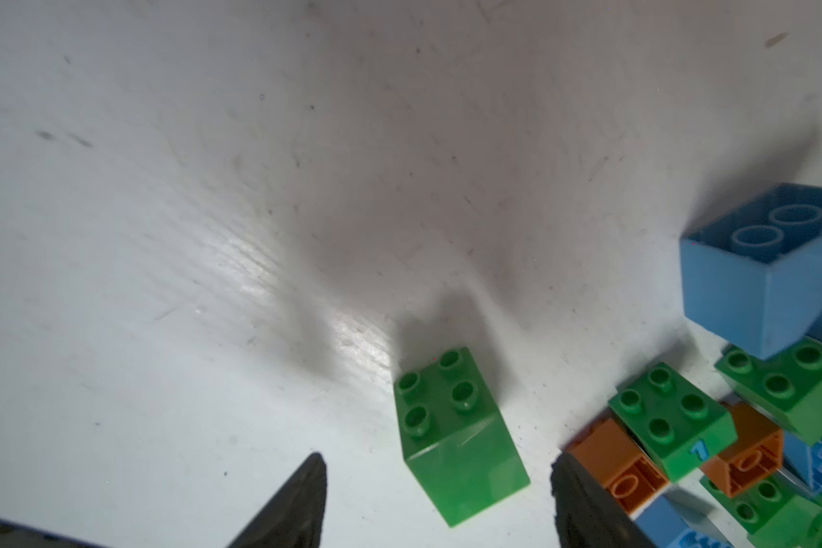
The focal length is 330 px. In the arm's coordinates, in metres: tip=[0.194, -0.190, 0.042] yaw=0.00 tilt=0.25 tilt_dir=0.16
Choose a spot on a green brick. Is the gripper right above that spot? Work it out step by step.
Green brick: at (463, 461)
Going straight down, the gripper lands at: (431, 457)
Offset right in the image ≈ 0.010 m
Offset up in the image ≈ -0.005 m
Image right, in the arm's axes = (cos(yaw), sin(yaw)) = (cos(0.00), sin(0.00)) = (1.000, 0.000)
Image up, in the arm's axes = (-sin(yaw), cos(yaw)) = (0.000, 1.000)
Move = offset right * image right + offset up * image up = 0.010 * (1.000, 0.000) + (-0.005) * (0.000, 1.000) = (0.010, -0.005) m
Goal = tip + move = (0.194, -0.190) + (0.010, -0.005) = (0.204, -0.195) m
Distance to move = sqrt(0.010^2 + (-0.005)^2) = 0.011 m
Lined up (within 0.02 m)? 0.011 < 0.02, so yes
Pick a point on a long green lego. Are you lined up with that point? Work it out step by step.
Long green lego: at (768, 509)
Going straight down, the gripper lands at: (431, 457)
Offset right in the image ≈ 0.185 m
Offset up in the image ≈ -0.090 m
Image right, in the arm's axes = (cos(yaw), sin(yaw)) = (cos(0.00), sin(0.00)) = (1.000, 0.000)
Image up, in the arm's axes = (-sin(yaw), cos(yaw)) = (0.000, 1.000)
Move = offset right * image right + offset up * image up = 0.185 * (1.000, 0.000) + (-0.090) * (0.000, 1.000) = (0.185, -0.090) m
Goal = tip + move = (0.194, -0.190) + (0.185, -0.090) = (0.379, -0.280) m
Distance to move = sqrt(0.185^2 + (-0.090)^2) = 0.206 m
Lined up (within 0.02 m)? 0.206 >= 0.02, so no
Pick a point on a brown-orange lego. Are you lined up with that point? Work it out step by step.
Brown-orange lego: at (608, 452)
Going straight down, the gripper lands at: (431, 457)
Offset right in the image ≈ 0.083 m
Offset up in the image ≈ -0.038 m
Image right, in the arm's axes = (cos(yaw), sin(yaw)) = (cos(0.00), sin(0.00)) = (1.000, 0.000)
Image up, in the arm's axes = (-sin(yaw), cos(yaw)) = (0.000, 1.000)
Move = offset right * image right + offset up * image up = 0.083 * (1.000, 0.000) + (-0.038) * (0.000, 1.000) = (0.083, -0.038) m
Goal = tip + move = (0.194, -0.190) + (0.083, -0.038) = (0.277, -0.228) m
Distance to move = sqrt(0.083^2 + (-0.038)^2) = 0.091 m
Lined up (within 0.02 m)? 0.091 >= 0.02, so no
